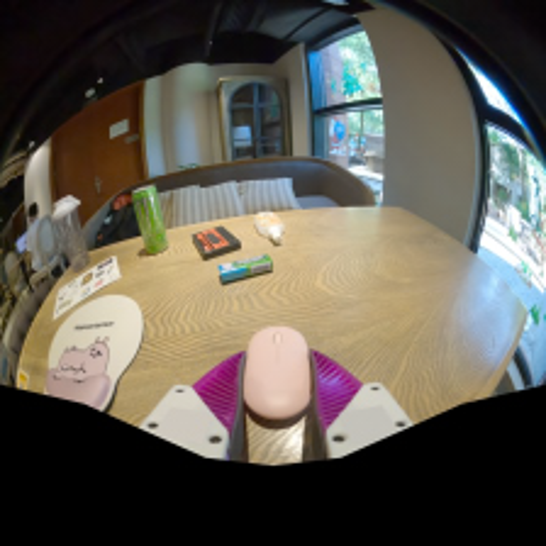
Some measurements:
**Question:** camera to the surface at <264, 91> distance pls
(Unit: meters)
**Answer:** 1.89 metres.

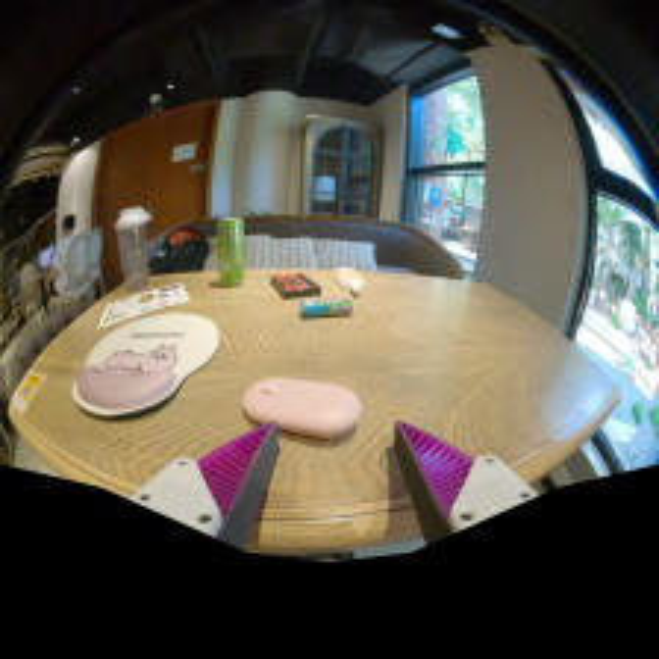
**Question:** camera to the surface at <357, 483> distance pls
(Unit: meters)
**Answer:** 0.16 metres.

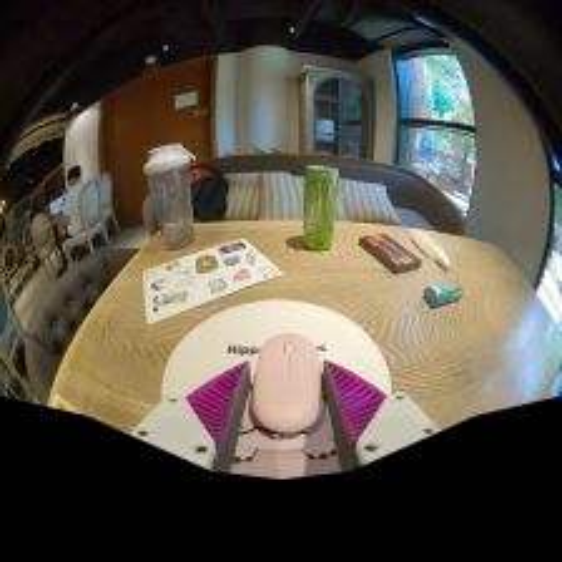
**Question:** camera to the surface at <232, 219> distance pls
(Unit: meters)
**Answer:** 1.15 metres.

